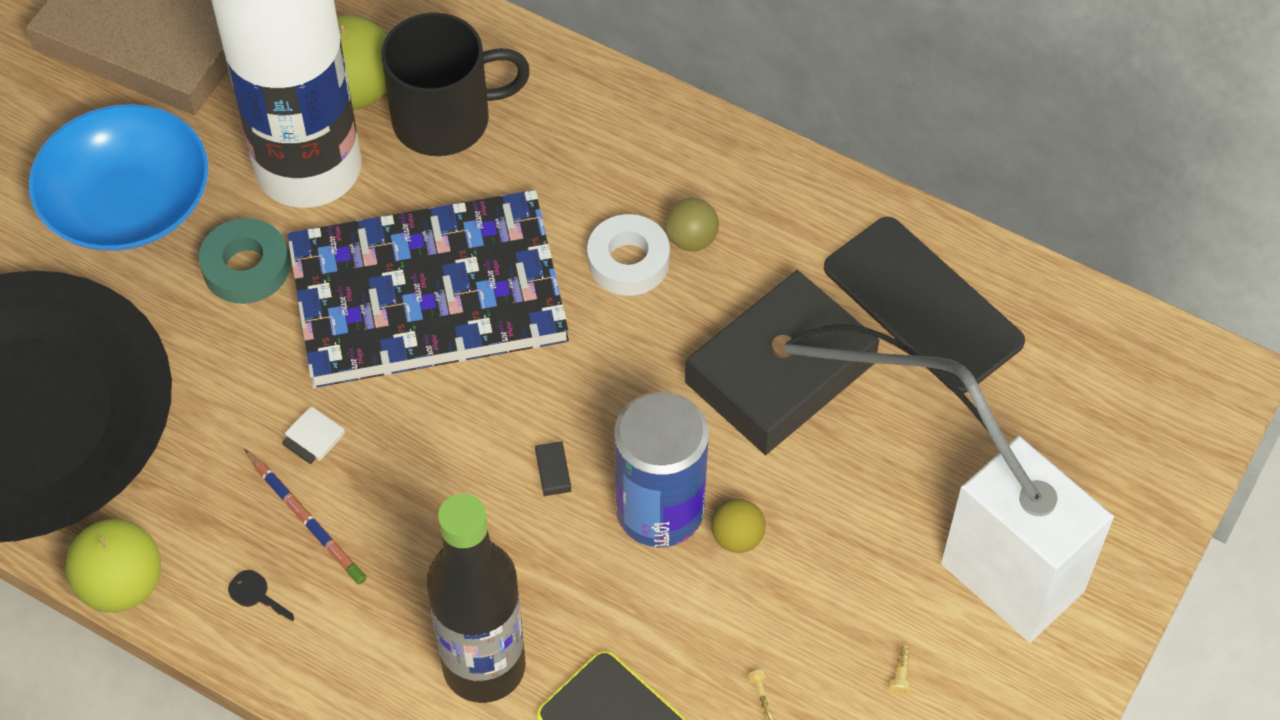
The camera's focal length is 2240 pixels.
[request] I'd like to know the distance between the block near (553,468) and the bottle near (475,606). Measure in feet.
[reply] approx. 0.8 ft
[request] What's the distance to the ball near (692,224) from the camera position, in feet?
[reply] approx. 5.8 ft
[request] What is the depth value of the bottle near (475,606), in feet?
[reply] approx. 4.8 ft
[request] If I'm looking through this camera, how far away is the point at (177,594), in feet?
[reply] approx. 5.3 ft
[request] What depth would a depth sensor at the camera report for the can near (660,469), in feet?
[reply] approx. 5.1 ft
[request] Let me know the depth of the block near (553,468). Measure in feet.
[reply] approx. 5.5 ft
[request] How much distance separates the camera from the point at (512,205), in feet?
[reply] approx. 5.9 ft
[request] farther from camera: the point at (192,37) or the point at (663,676)?
[reply] the point at (192,37)
